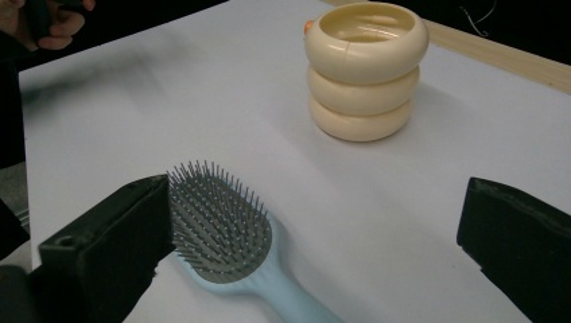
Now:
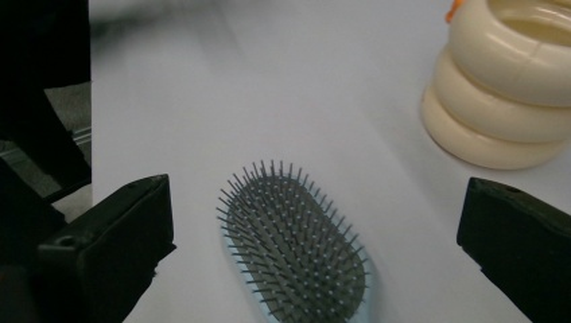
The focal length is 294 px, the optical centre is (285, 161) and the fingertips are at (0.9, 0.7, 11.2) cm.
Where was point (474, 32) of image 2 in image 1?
[315, 44]
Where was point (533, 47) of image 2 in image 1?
[346, 45]
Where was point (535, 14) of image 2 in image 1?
[364, 31]
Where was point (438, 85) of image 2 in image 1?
[312, 88]
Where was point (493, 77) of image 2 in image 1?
[332, 69]
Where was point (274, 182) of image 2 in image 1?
[193, 176]
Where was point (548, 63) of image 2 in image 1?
[358, 53]
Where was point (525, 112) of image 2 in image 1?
[364, 90]
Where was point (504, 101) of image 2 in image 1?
[347, 86]
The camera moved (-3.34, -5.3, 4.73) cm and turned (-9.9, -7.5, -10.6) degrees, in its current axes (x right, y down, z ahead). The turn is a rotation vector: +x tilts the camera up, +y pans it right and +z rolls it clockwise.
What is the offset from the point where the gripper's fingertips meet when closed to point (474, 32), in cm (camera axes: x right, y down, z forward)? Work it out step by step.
Match in image 1: (315, 44)
Lens distortion: small
With the camera's turn undone = (315, 44) rotated by (9.9, 7.5, 10.6) degrees = (388, -12)
Disparity in x = 388 − 474 = -86 px
Pixels from centre = 388 − 285 = 103 px
Depth = (focal length × move right − pixels from centre × move ahead) ÷ disparity = (294 × (-3.34) − 103 × 4.73) ÷ (-86) = (-981.96 − 487.19) ÷ (-86) = -1469.15 ÷ (-86) = 17.1 cm
Right of the camera ≈ 11.2 cm
Down from the camera ≈ -7.6 cm
From the fingertips = (right, down, depth) − fingertips = (11.2, -7.6, 17.1) − (0.9, 0.7, 11.2) = (10.3, -8.3, 5.9) cm
Would closing now pinch that exact spot? no
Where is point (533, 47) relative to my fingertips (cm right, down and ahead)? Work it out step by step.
Match in image 1: (346, 45)
Lens distortion: small
With the camera's turn undone = (346, 45) rotated by (9.9, 7.5, 10.6) degrees = (423, -6)
Disparity in x = 423 − 533 = -110 px
Pixels from centre = 423 − 285 = 138 px
Depth = (focal length × move right − pixels from centre × move ahead) ÷ disparity = (294 × (-3.34) − 138 × 4.73) ÷ (-110) = (-981.96 − 652.74) ÷ (-110) = -1634.7 ÷ (-110) = 14.9 cm
Right of the camera = (x − centre x) × depth ÷ focal length = (533 − 285) × 14.9 ÷ 294 = 12.6 cm
Down from the camera = (y − centre y) × depth ÷ focal length = (47 − 161) × 14.9 ÷ 294 = -5.8 cm
From the fingertips = (right, down, depth) − fingertips = (12.6, -5.8, 14.9) − (0.9, 0.7, 11.2) = (11.7, -6.5, 3.7) cm
Would closing now pinch that exact spot? no
